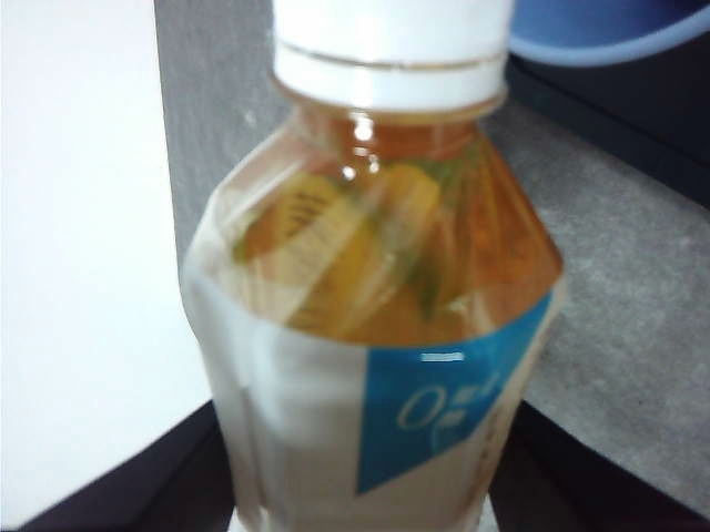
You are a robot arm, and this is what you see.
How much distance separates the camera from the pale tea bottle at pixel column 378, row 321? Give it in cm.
15.7cm.

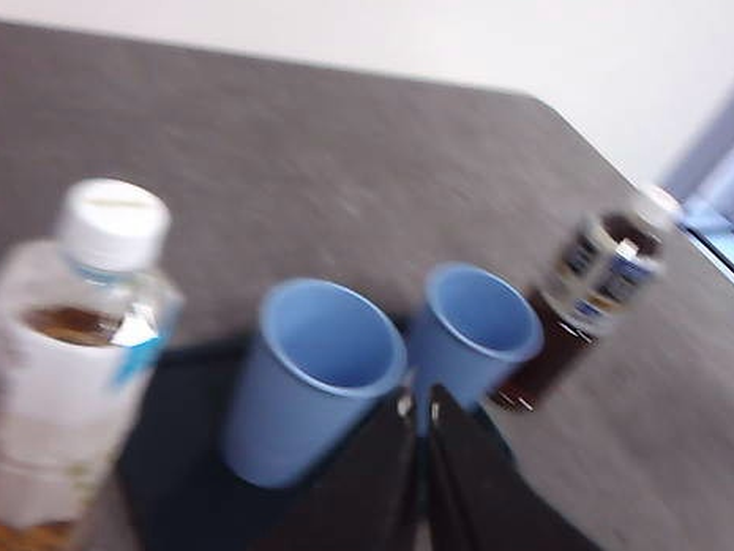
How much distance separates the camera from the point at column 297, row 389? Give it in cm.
37.9cm.

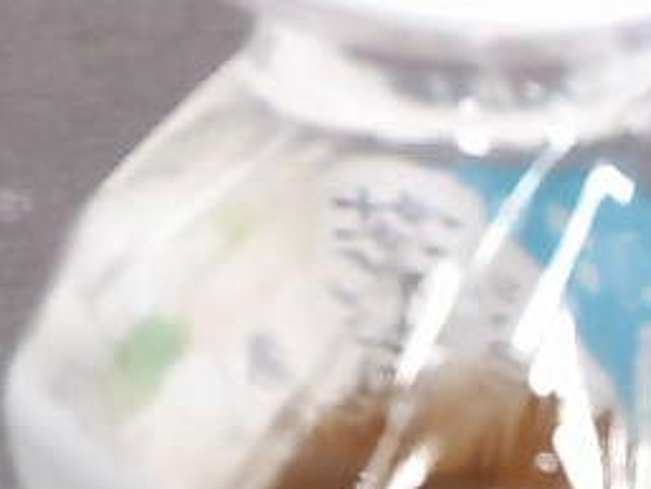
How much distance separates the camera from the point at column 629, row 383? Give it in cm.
20.5cm.

